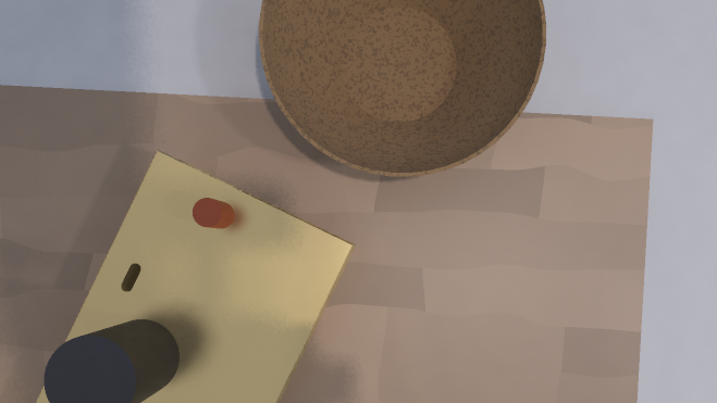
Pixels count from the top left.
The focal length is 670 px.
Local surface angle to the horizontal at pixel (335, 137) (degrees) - 59 deg
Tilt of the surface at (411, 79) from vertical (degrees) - 90 deg
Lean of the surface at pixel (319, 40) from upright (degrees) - 40 deg
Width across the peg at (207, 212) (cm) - 1.4 centimeters
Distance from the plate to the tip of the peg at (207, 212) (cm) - 2.7 centimeters
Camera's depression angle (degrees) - 86 deg
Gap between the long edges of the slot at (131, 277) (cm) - 0.6 centimeters
